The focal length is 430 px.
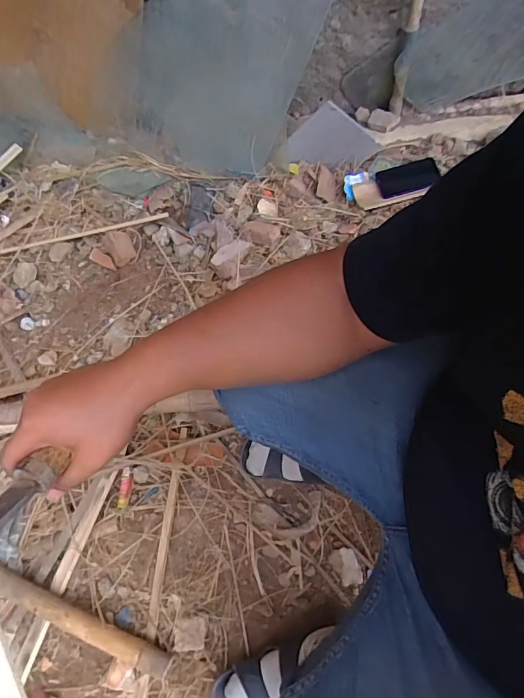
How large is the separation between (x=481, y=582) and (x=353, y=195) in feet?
2.700

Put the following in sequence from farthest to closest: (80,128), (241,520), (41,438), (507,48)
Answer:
(80,128), (507,48), (241,520), (41,438)

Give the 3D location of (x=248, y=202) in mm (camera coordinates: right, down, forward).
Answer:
(-34, -361, 1063)

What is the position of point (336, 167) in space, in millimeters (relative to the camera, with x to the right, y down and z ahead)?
(188, -458, 1089)

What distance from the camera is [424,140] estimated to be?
3.461ft

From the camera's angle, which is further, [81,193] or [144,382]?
[81,193]

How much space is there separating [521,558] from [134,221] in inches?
38.90

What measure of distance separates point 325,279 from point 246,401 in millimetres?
160

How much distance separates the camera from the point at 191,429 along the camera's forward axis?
84.0 cm

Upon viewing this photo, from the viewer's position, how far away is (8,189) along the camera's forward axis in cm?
105.9

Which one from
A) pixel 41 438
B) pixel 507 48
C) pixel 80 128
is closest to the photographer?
pixel 41 438

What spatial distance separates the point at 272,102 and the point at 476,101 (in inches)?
19.74

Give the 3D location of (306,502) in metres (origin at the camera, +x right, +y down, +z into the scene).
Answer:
(0.080, 0.275, 0.771)

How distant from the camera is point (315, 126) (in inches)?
38.30

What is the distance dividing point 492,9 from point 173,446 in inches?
41.82

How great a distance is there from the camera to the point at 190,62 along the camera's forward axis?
39.40 inches

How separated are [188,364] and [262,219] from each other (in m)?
0.727

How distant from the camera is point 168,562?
74.6cm

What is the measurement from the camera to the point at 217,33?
92.0 cm

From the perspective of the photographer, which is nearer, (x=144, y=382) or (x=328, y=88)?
(x=144, y=382)

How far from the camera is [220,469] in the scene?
0.815 m

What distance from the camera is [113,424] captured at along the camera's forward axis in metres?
0.360
